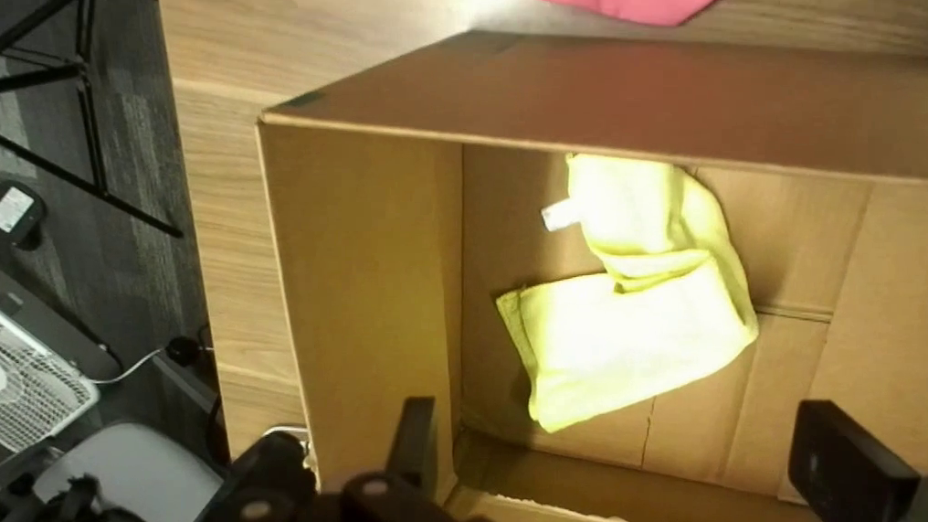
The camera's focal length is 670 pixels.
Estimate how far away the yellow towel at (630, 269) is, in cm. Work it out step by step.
Actual size ≈ 19.1 cm
Edges: (500, 315), (728, 235)
Size in pixels = √((728 − 500)² + (315 − 235)²) = 242 px
Distance from the camera = focal length × actual size / size in pixels = 670 × 19.1 / 242 = 52.9 cm
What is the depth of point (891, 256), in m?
0.462
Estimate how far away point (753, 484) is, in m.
0.580
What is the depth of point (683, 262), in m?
0.474
